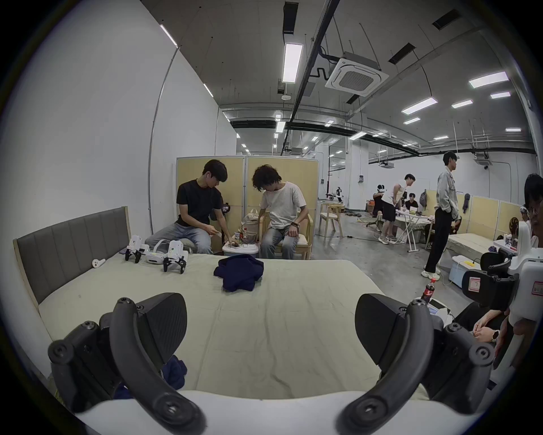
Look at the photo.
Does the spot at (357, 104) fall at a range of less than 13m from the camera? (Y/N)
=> Y
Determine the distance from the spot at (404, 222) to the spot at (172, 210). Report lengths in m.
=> 4.4
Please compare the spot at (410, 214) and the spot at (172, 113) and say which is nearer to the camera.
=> spot at (172, 113)
